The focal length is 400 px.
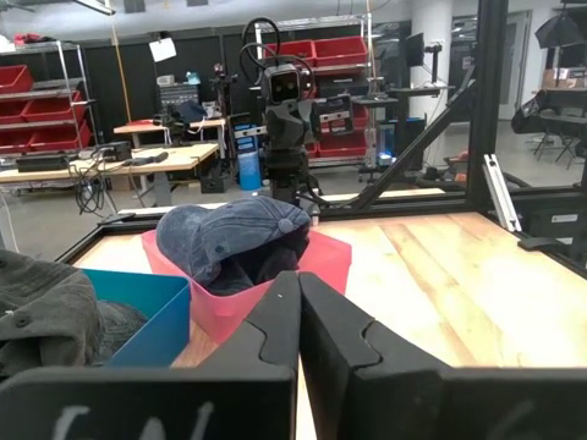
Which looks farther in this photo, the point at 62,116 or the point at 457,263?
the point at 62,116

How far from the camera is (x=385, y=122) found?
4.356 m

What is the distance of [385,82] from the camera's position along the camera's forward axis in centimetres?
453.9

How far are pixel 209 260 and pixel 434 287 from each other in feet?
0.941

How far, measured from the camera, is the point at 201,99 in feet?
15.829

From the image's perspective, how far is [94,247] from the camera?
0.711 metres

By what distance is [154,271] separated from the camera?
0.529 m

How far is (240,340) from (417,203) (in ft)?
2.547

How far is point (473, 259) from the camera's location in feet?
1.932

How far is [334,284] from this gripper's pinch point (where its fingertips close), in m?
0.348

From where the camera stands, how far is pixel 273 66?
60.9 centimetres

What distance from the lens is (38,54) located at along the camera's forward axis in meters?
4.466

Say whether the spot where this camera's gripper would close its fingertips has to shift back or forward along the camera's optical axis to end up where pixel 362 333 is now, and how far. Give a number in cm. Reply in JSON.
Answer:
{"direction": "back", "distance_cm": 3.9}

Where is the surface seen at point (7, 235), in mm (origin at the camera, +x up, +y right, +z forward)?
(-105, -1967, 2555)

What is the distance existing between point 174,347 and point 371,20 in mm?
5040

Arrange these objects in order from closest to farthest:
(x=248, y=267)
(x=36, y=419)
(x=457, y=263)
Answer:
(x=36, y=419)
(x=248, y=267)
(x=457, y=263)

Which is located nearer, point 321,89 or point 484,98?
point 484,98

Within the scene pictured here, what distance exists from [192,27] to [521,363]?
526.9cm

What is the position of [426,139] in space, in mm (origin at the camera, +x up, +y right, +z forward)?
(145, 238, 738)

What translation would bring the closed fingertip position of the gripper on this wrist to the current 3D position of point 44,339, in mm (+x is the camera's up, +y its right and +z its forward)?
(-60, -169, 141)

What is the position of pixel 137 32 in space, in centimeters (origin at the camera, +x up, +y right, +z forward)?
(230.3, -191.6, 470.5)

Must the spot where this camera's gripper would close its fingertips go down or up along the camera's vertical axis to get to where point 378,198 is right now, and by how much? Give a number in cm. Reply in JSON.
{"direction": "up", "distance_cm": 6.3}

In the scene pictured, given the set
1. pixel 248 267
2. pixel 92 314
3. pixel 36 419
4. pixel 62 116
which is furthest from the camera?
pixel 62 116

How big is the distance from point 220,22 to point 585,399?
17.796 ft

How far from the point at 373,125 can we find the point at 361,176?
57.7 centimetres

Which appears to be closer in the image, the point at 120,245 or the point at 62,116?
the point at 120,245

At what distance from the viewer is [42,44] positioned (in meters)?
4.352
